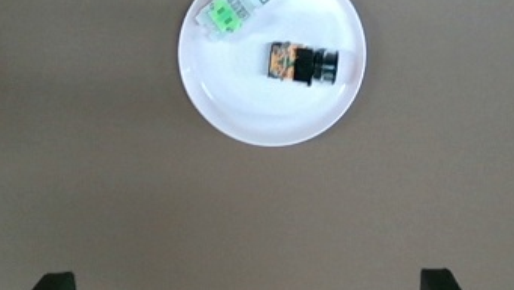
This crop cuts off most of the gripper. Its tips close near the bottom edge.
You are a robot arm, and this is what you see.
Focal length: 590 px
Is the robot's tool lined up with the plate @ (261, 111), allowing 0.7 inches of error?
no
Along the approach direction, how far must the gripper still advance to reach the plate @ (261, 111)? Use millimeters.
434 millimeters.
